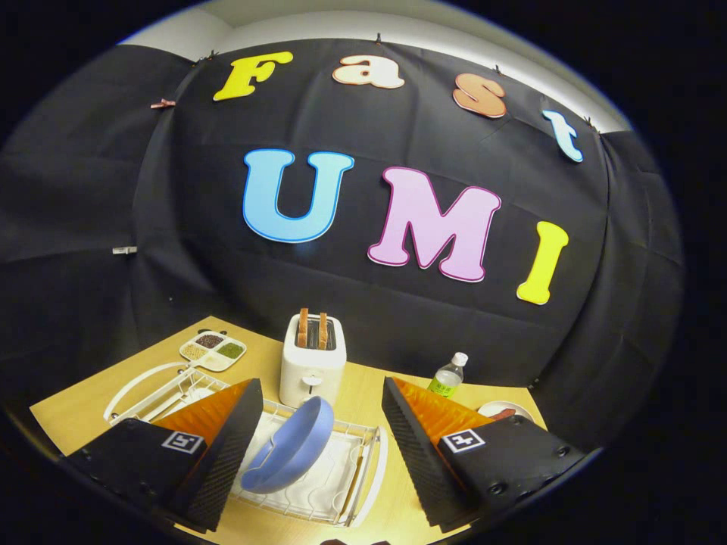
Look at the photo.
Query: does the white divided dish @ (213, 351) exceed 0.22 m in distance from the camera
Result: yes
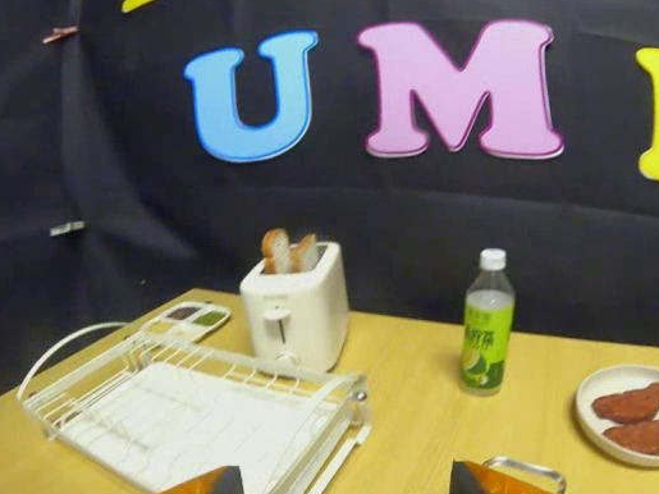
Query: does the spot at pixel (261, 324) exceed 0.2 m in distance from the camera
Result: yes
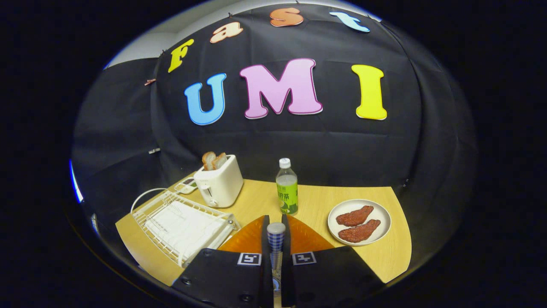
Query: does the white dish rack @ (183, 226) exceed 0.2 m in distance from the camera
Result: yes
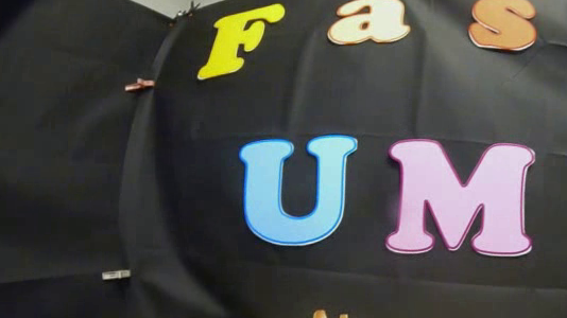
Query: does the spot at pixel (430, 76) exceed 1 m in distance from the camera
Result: no
